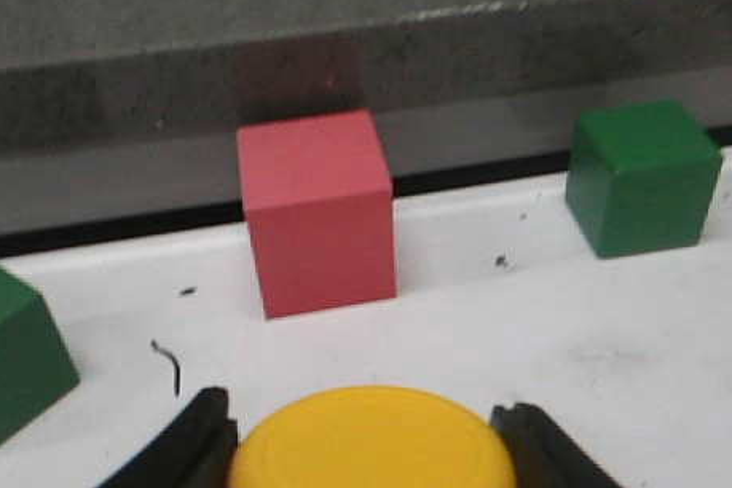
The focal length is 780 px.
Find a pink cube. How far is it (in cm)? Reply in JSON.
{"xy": [318, 192], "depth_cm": 31.1}
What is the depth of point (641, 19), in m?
0.36
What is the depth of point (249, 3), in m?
0.36
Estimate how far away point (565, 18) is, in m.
0.35
